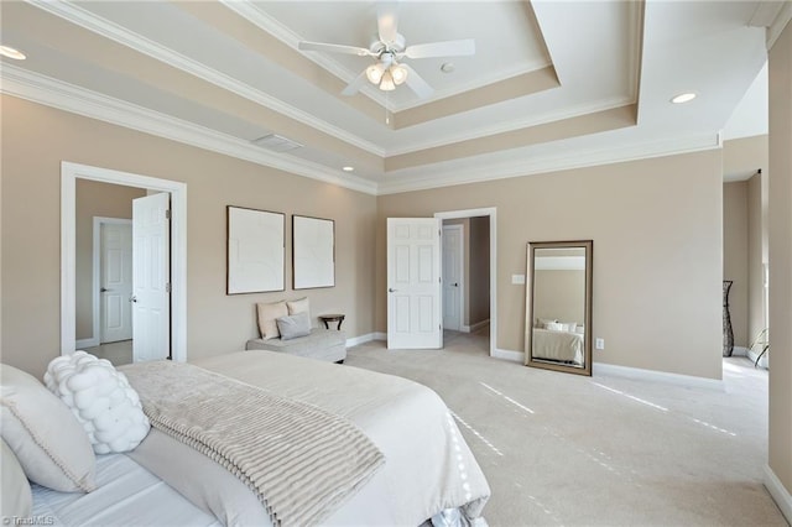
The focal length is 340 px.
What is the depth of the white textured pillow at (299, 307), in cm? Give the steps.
Edge pixels: (286, 305), (309, 305)
True size ≈ 29.7 cm
Apparent size = 309 - 286 = 23 px
Depth = focal length · true size / apparent size = 340 · 29.7 / 23 = 439.0 cm
